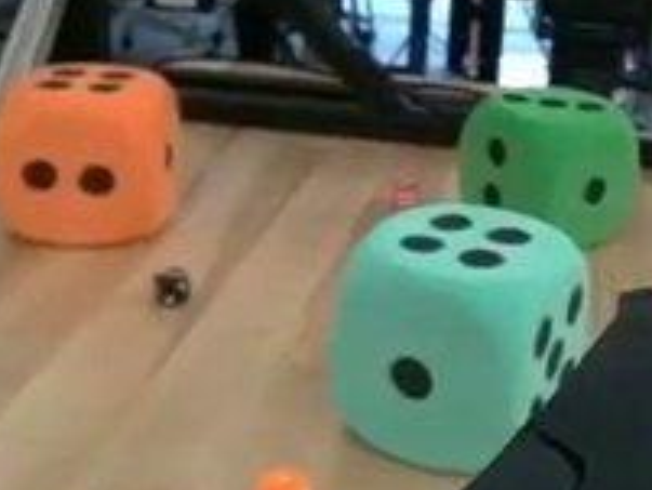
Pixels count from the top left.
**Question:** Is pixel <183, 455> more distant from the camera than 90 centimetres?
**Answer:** Nope

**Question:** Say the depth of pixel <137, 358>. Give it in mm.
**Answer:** 489 millimetres

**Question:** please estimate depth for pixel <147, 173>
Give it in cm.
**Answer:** 58.7 centimetres

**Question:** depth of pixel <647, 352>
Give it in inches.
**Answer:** 3.4 inches

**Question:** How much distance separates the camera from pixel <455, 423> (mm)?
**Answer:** 392 millimetres

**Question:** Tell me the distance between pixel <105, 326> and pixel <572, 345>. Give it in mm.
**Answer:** 215 millimetres

